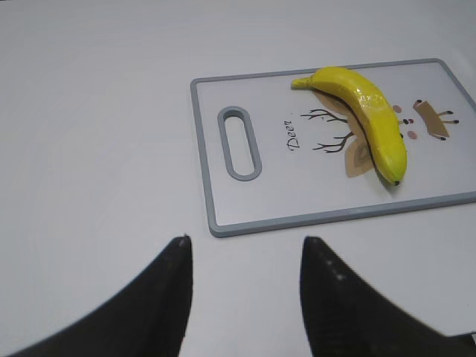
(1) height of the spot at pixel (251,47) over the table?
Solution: 0.0 inches
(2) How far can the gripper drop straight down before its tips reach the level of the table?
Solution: 8.9 inches
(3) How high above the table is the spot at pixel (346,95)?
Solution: 1.1 inches
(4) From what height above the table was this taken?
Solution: 13.5 inches
